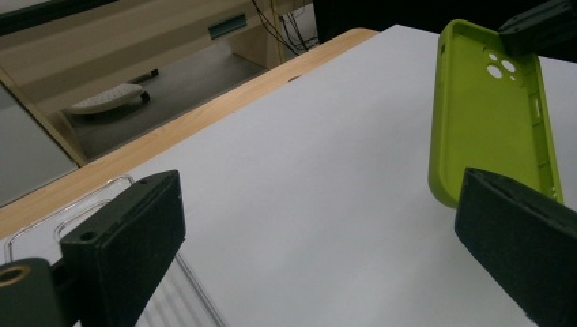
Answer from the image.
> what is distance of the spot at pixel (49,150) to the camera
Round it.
119 cm
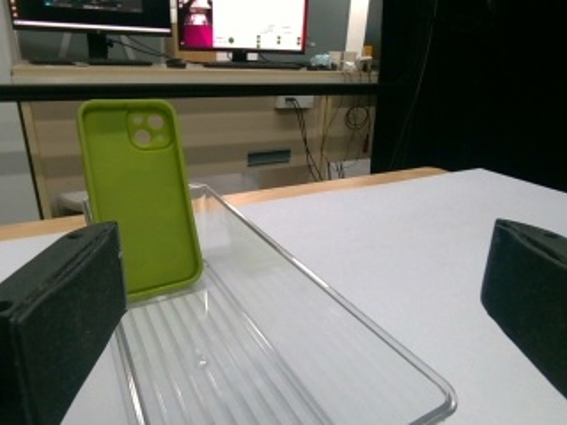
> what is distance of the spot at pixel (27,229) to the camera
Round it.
43 cm
